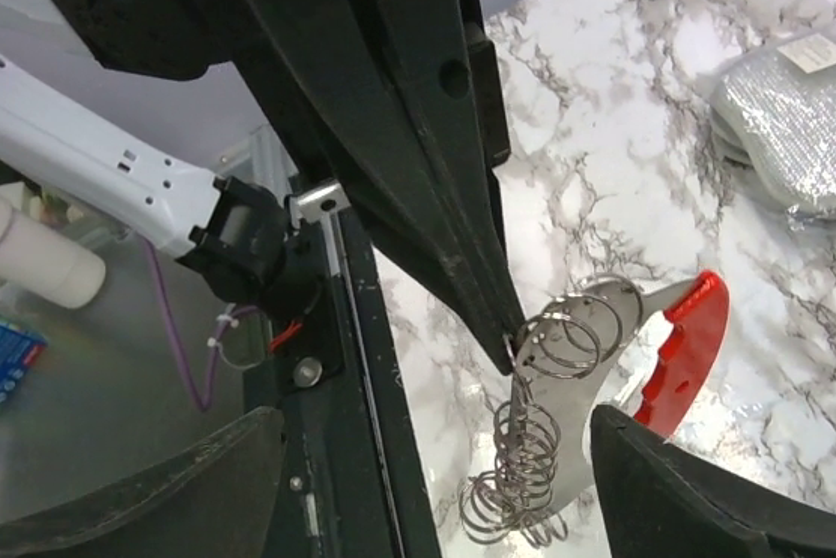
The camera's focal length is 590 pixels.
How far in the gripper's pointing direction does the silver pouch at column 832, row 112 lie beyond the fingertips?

11.0 in.

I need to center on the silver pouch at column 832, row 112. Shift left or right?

Right.

